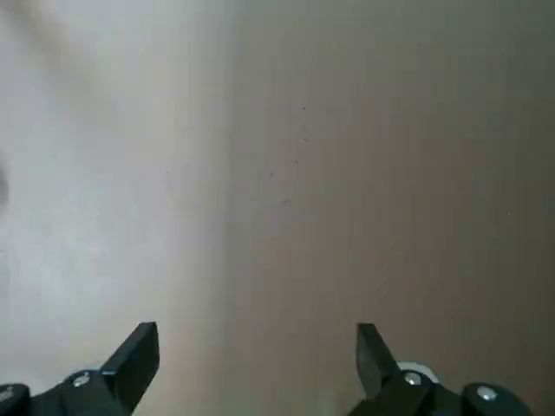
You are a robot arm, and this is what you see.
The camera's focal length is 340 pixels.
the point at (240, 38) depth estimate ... 596 millimetres
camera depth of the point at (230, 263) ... 633 millimetres
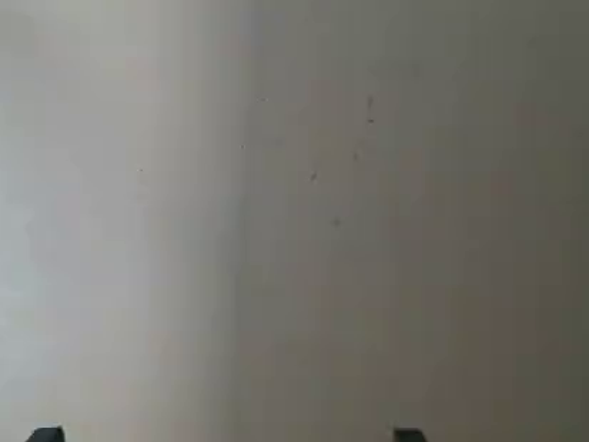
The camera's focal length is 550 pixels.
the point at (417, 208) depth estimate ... 624 millimetres
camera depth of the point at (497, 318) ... 633 millimetres
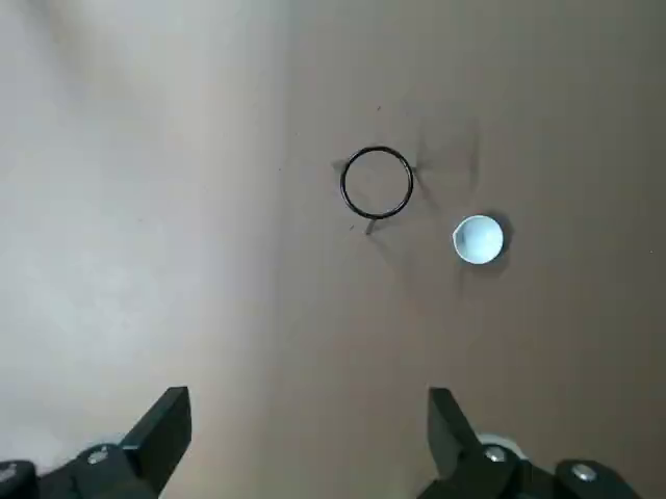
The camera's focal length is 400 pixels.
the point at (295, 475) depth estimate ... 630 millimetres
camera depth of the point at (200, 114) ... 577 millimetres
